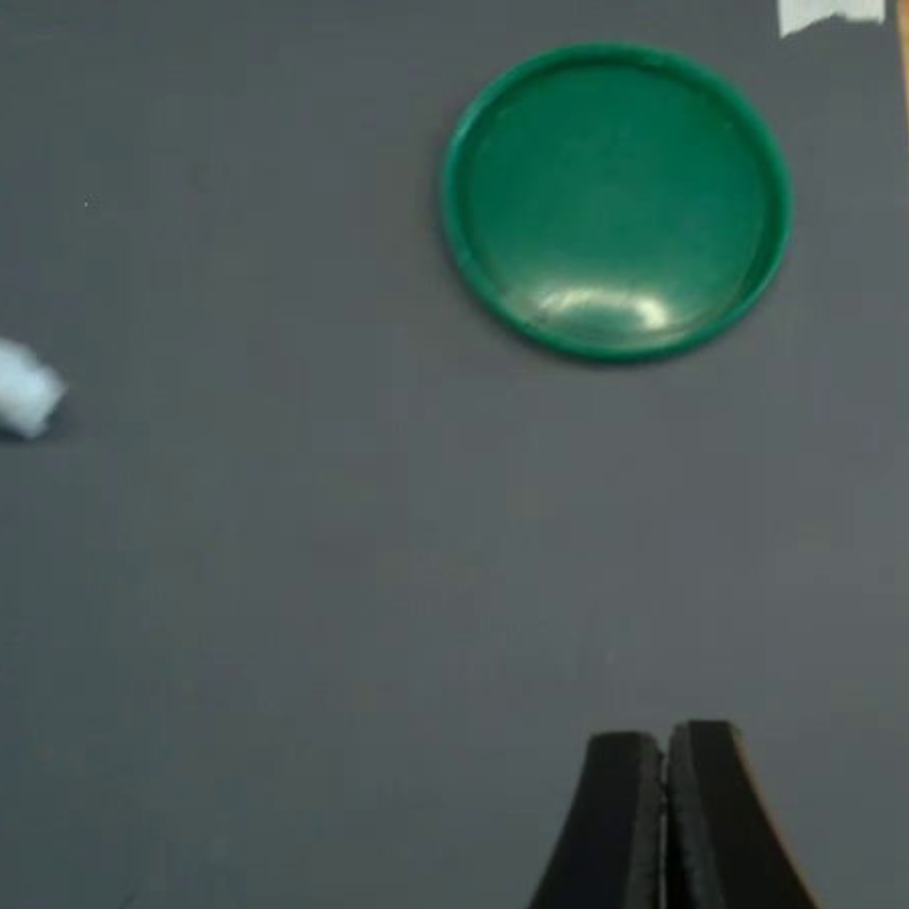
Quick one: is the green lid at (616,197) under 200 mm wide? Yes
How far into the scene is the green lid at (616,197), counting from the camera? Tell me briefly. 319 mm.
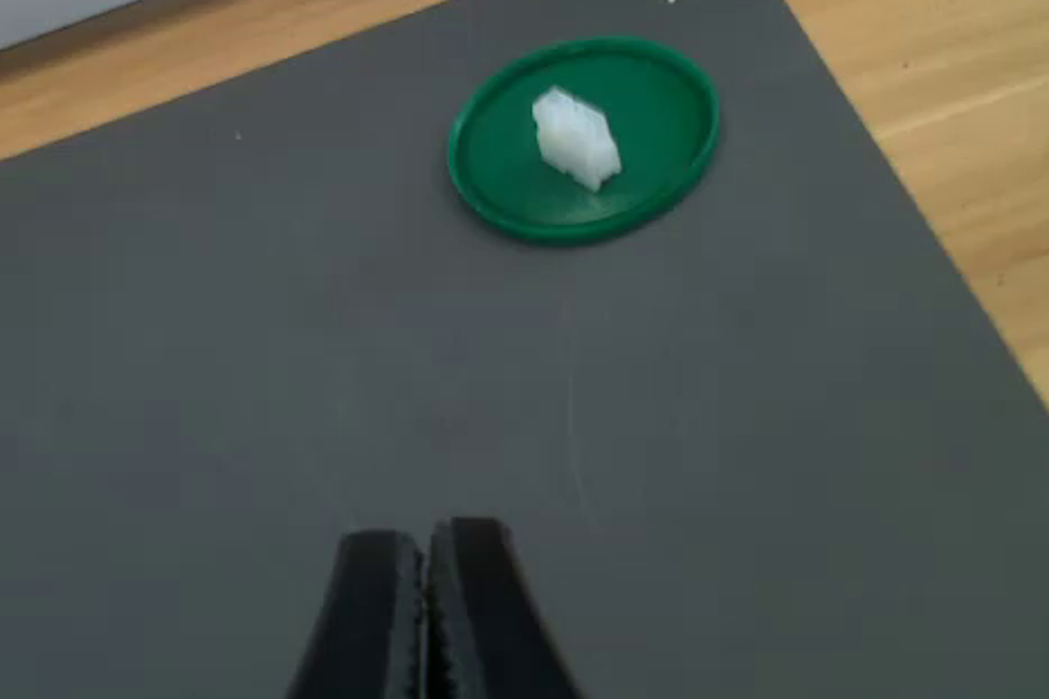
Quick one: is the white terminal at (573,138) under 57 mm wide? Yes
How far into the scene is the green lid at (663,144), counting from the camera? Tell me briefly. 435 mm.
